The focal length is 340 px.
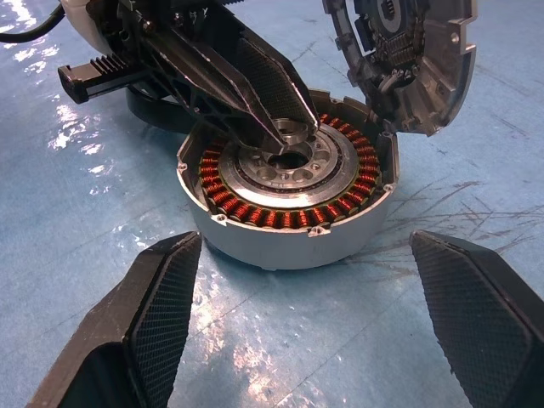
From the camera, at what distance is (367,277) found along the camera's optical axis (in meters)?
0.139

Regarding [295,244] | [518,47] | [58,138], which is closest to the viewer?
[295,244]

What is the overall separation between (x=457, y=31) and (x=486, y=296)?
0.067 metres

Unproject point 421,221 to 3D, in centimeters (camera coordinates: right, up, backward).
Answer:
(7.0, -0.8, -15.6)

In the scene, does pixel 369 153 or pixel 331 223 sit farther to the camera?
pixel 369 153

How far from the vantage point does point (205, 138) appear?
0.158m

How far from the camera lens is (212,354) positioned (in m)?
0.121

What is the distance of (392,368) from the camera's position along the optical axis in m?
0.116

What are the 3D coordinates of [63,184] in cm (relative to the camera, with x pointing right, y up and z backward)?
(-11.5, 1.1, -18.3)

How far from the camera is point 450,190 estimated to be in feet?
0.550

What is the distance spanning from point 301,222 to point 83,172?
137 mm

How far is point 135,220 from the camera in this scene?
164 mm

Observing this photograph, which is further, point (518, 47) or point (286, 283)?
point (518, 47)

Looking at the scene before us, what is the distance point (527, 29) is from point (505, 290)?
324mm

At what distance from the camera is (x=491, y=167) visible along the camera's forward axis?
177 mm

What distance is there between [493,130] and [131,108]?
8.35 inches

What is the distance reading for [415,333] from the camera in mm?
123
